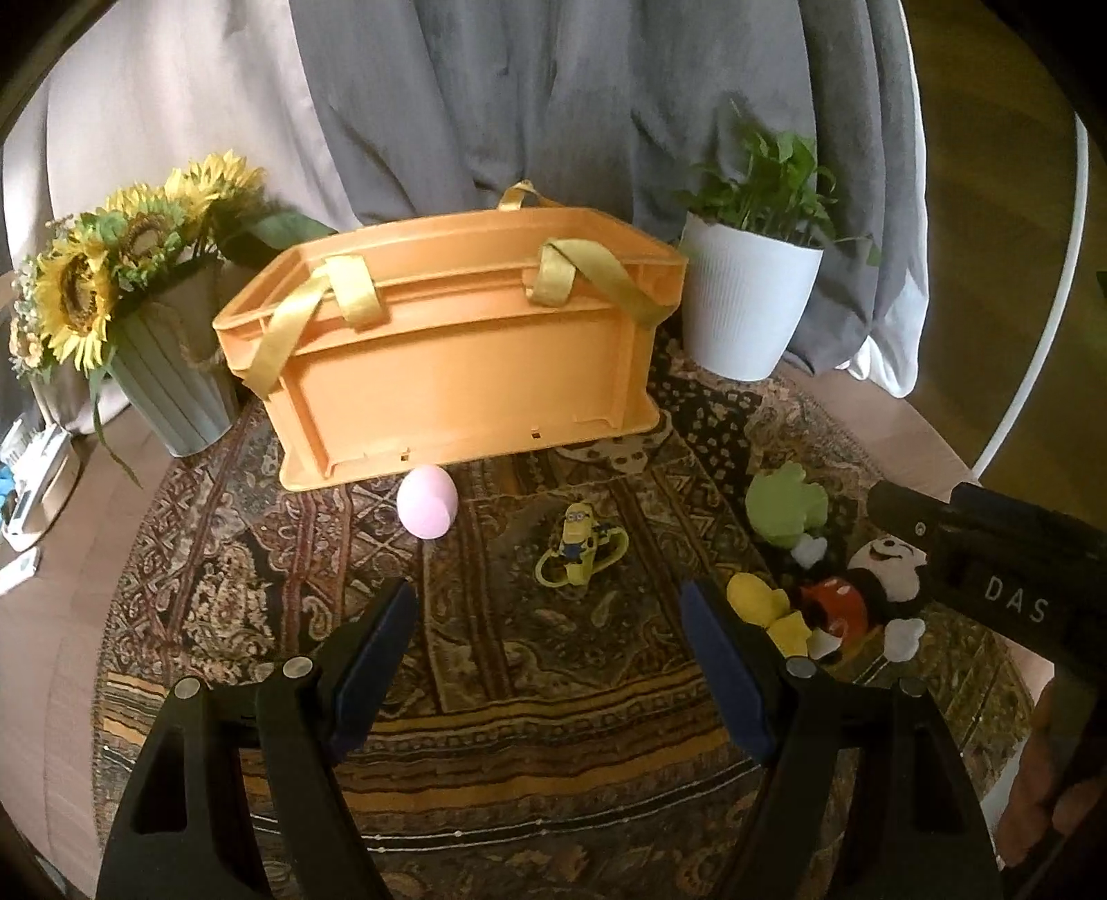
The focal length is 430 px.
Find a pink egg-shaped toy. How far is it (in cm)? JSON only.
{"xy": [427, 511], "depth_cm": 24.0}
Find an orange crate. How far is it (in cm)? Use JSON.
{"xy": [457, 361], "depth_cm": 25.0}
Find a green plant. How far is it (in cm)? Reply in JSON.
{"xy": [771, 199], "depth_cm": 28.3}
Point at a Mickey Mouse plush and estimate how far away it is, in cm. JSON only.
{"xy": [858, 596], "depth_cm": 17.6}
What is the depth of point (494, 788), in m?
0.152
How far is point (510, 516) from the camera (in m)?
0.269
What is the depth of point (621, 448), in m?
0.317
